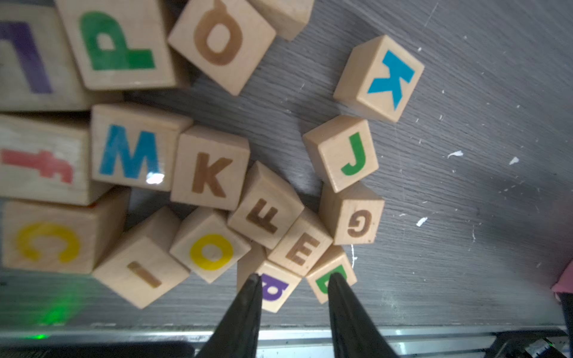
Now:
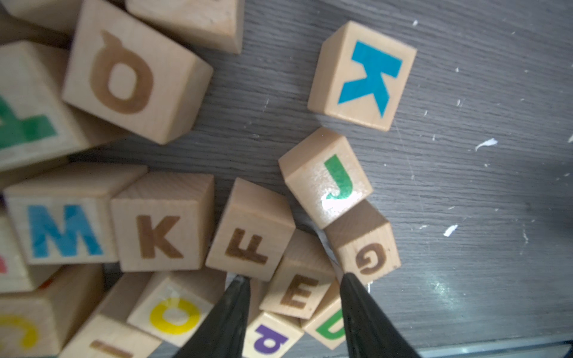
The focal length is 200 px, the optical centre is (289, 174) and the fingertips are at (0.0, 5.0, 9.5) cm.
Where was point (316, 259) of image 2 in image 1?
[320, 225]
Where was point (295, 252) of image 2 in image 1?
[306, 215]
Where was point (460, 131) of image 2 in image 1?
[438, 140]
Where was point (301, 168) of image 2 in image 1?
[331, 138]
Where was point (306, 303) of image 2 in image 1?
[305, 261]
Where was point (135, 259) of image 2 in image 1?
[185, 192]
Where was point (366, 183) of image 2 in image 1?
[375, 160]
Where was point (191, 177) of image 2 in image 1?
[232, 135]
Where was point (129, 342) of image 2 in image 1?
[162, 269]
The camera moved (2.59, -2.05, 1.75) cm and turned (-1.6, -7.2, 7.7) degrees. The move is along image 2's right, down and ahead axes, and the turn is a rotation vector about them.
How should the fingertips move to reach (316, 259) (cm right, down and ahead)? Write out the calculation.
In image 1: (320, 225)
Lens distortion: small
Corrected for the turn = (320, 225) rotated by (1.6, 7.2, -7.7) degrees = (352, 214)
Disparity in y = 214 - 259 = -45 px
Pixels from centre = 214 - 174 = 40 px
Depth = (focal length * move down - pixels from centre * move ahead) / disparity = (200 * (-2.05) - 40 * 1.75) / (-45) = (-410 - 70) / (-45) = -480 / (-45) = 10.7 cm
Right of the camera ~ 1.4 cm
Down from the camera ~ 4.3 cm
Offset = (right, down, depth) - fingertips = (1.4, 4.3, 10.7) - (0.0, 5.0, 9.5) = (1.4, -0.7, 1.2) cm
Between the fingers? maybe
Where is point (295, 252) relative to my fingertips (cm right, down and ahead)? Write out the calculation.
In image 1: (306, 215)
Lens distortion: small
Corrected for the turn = (306, 215) rotated by (1.6, 7.2, -7.7) degrees = (337, 206)
Disparity in y = 206 - 252 = -46 px
Pixels from centre = 206 - 174 = 32 px
Depth = (focal length * move down - pixels from centre * move ahead) / disparity = (200 * (-2.05) - 32 * 1.75) / (-46) = (-410 - 56) / (-46) = -466 / (-46) = 10.1 cm
Right of the camera ~ 0.3 cm
Down from the camera ~ 3.7 cm
Offset = (right, down, depth) - fingertips = (0.3, 3.7, 10.1) - (0.0, 5.0, 9.5) = (0.3, -1.3, 0.6) cm
Between the fingers? maybe
